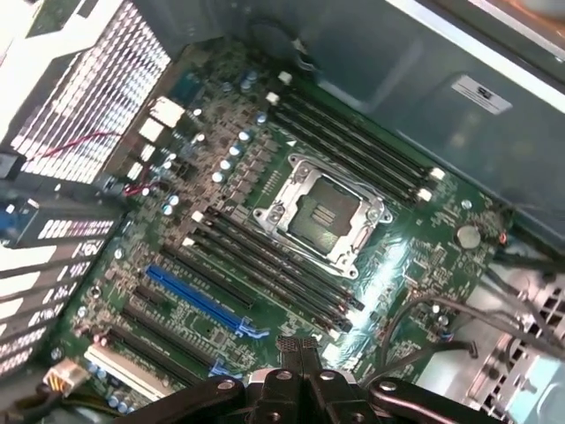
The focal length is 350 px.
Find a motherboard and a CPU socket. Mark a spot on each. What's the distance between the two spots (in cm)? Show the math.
Motherboard: pixel (289, 218), depth ≈ 28.9 cm
CPU socket: pixel (324, 214), depth ≈ 29.5 cm
Gap in the image plane ≈ 3.0 cm
Depth gap = 29.5 - 28.9 = 0.6 cm
Distance = √(gap in the image plane² + depth gap²) = √(3.0² + 0.6²) = 3.1 cm
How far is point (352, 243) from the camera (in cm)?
29.2
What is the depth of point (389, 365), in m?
0.284
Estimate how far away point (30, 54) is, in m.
0.148
